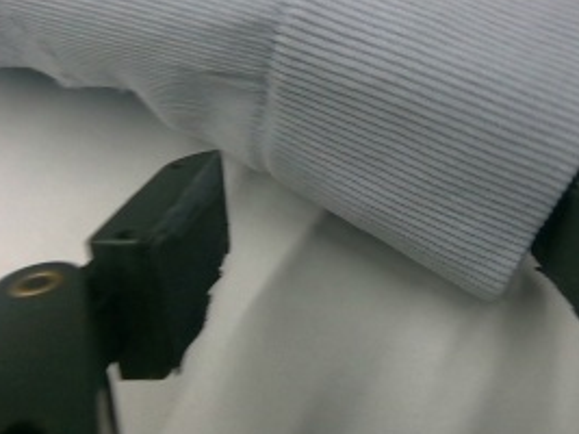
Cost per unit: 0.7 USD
Query: closer to camera: the spot at pixel 493,369 or the spot at pixel 150,304?
Result: The spot at pixel 150,304
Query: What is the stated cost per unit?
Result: The stated cost per unit is 0.7 USD.
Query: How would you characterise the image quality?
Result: Somewhat soft and low in resolution.
Query: The spot at pixel 421,55 vs the spot at pixel 374,322, which is nearer the lens?
Result: The spot at pixel 421,55
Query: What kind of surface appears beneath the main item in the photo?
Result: It is a plain, whitish surface.
Query: Need depth of the ribbed hem near 443,137 from the camera.
Result: 8.9 centimetres
Query: From where this photo was taken, how far away is the spot at pixel 478,50?
Result: 8.4 centimetres
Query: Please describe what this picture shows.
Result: The picture shows a close view of a light grey-blue ribbed piece of fabric lying on a pale surface, with dark gripper parts visible at the left and right edges.
